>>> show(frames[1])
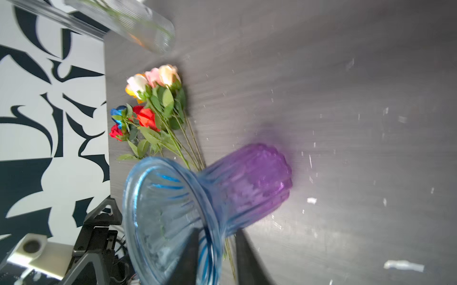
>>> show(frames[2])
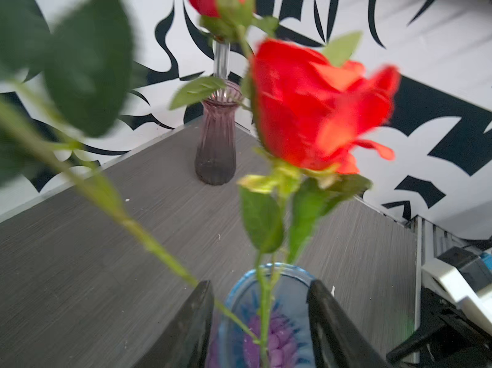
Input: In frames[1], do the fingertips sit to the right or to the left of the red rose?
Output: Right
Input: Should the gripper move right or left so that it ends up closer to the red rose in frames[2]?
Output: Right
